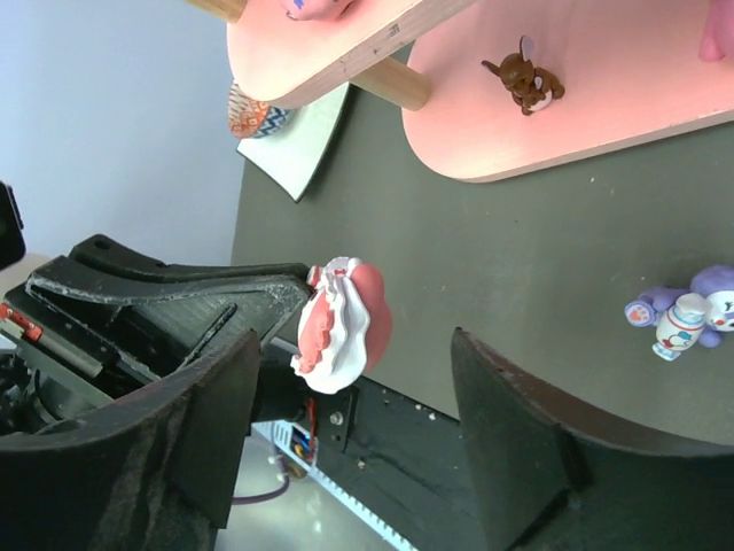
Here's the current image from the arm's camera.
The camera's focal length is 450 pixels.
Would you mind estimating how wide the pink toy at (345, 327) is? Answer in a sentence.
It measures about 3.9 cm.
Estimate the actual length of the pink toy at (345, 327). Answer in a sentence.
I'd put the pink toy at (345, 327) at 5.5 cm.
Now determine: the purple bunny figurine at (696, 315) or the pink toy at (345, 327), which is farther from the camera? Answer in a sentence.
The purple bunny figurine is further.
